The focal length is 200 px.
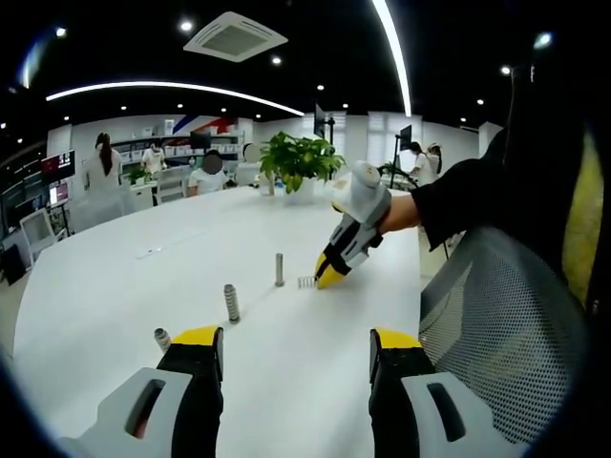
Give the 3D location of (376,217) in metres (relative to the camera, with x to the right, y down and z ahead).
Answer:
(0.104, -0.028, 0.263)

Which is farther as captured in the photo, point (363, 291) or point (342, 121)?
point (342, 121)

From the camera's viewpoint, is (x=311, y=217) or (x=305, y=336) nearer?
(x=305, y=336)

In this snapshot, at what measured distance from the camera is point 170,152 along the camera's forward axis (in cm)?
418.9

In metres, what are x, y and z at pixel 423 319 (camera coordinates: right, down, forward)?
(0.218, 0.146, 0.289)

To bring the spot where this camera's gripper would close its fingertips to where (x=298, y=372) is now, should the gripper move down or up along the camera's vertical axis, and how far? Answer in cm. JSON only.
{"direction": "down", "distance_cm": 8.8}

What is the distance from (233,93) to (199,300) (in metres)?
4.98

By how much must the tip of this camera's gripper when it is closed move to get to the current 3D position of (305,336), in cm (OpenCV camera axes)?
(0.3, 6.7, 11.9)

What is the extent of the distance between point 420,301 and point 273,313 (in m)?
0.24

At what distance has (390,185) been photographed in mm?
2717

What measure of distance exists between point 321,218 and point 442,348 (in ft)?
1.95

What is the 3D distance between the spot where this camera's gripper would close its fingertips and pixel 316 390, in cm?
10.8

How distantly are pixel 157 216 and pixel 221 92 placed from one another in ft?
13.86

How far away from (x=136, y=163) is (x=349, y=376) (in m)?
5.74

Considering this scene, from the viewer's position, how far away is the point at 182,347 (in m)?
0.07

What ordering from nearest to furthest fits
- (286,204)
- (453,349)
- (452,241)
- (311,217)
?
(453,349) < (311,217) < (286,204) < (452,241)

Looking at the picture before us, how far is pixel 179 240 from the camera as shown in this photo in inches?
19.58

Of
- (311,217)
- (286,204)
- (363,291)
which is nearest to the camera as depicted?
(363,291)

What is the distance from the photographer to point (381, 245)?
0.51m

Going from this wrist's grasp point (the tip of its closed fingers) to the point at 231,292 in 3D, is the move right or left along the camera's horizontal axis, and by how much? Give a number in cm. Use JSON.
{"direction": "left", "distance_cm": 8.9}

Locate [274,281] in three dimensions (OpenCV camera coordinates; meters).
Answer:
(-0.046, 0.079, 0.348)

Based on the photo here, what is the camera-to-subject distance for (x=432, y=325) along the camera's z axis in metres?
0.25

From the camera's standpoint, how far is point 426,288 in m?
0.32

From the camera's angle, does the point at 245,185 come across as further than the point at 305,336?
Yes

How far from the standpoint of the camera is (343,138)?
547.1cm

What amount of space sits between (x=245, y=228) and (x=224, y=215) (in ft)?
0.65

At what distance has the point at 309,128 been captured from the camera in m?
5.58
